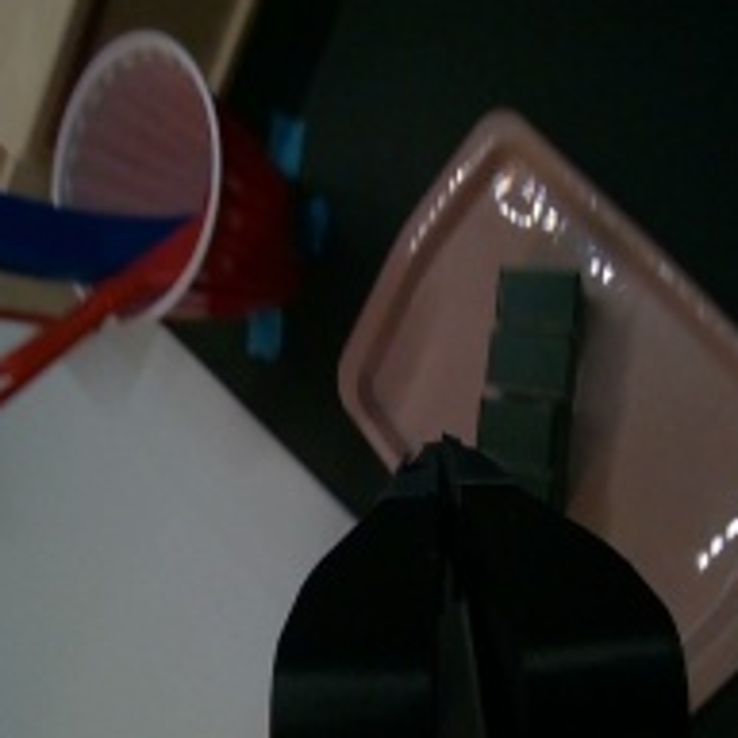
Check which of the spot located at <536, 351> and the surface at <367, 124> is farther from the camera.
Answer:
Given the spot located at <536, 351> and the surface at <367, 124>, the farther one from the lens is the surface at <367, 124>.
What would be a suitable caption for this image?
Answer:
Gripper above green blocks on a pink tray
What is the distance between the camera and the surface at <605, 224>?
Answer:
The surface at <605, 224> appears at a camera distance of 10.2 inches.
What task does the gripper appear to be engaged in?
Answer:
The gripper appears to be positioned over a tray, possibly to pick up or place one of the dark green blocks.
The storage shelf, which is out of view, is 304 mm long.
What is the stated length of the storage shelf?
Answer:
304 mm
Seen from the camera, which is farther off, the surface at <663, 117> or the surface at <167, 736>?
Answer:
Measured from the camera, the farther of the surface at <663, 117> and the surface at <167, 736> is the surface at <167, 736>.
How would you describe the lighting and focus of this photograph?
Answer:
The photograph is dimly lit and somewhat blurry, with a few bright reflections.
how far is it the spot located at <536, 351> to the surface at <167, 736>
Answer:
A straight line from the spot located at <536, 351> to the surface at <167, 736> would be 11.1 inches long.
